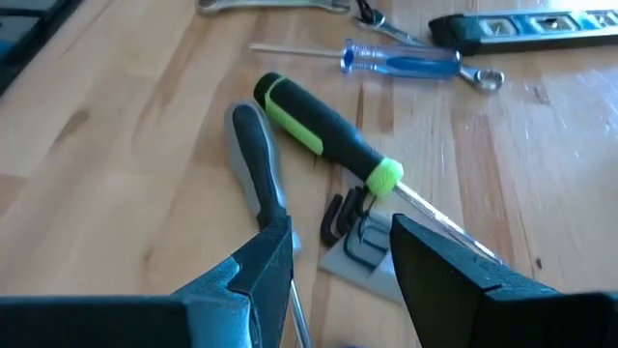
- I'm trying to tell which is farther from the camera, the surface at (603, 317) or the surface at (41, 98).
= surface at (41, 98)
- The surface at (568, 188) and the surface at (578, 120): which one is nearer to the camera?
= surface at (568, 188)
- Give me the range from the camera to the green screwdriver at pixel (323, 135). Answer in millimetres. Leave out the unit.
= 191
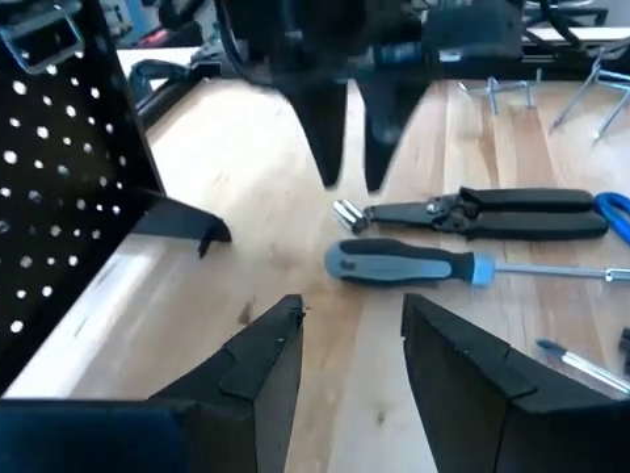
- I'm trying to tell which is farther from the camera, the surface at (372, 396) or the surface at (80, 224).
= surface at (80, 224)
- The surface at (164, 63) and the pliers at pixel (513, 209): which one is nearer to the camera?
= pliers at pixel (513, 209)
- Give me the range from the camera to the surface at (416, 149). Answer in millimetres. Leave out the unit.
= 388
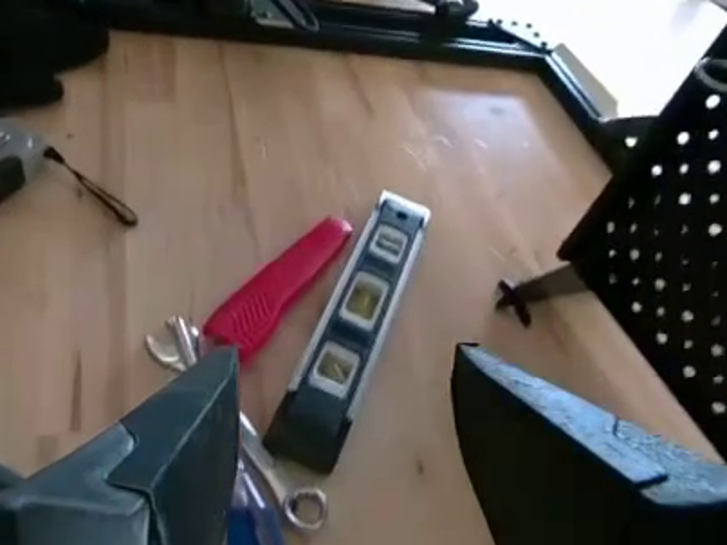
- I'm trying to tell which is farther from the camera, the level at pixel (356, 322) or the surface at (327, 78).
= surface at (327, 78)
- The surface at (518, 305) and the surface at (480, 405): which one is nearer to the camera?
= surface at (480, 405)
- Give me the range from the camera to the surface at (255, 105). Answer in millimetres. Leave out the unit.
= 499
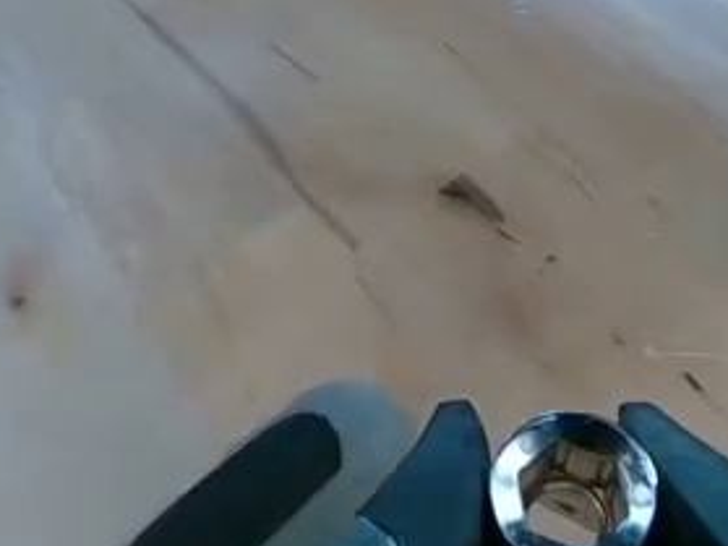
- I'm trying to tell which is farther from the camera, the small silver socket at pixel (570, 502) or the surface at (212, 176).
= surface at (212, 176)
- Give me the range from the camera to the surface at (473, 129). Answer in millimetres. Leave out the unit.
= 193
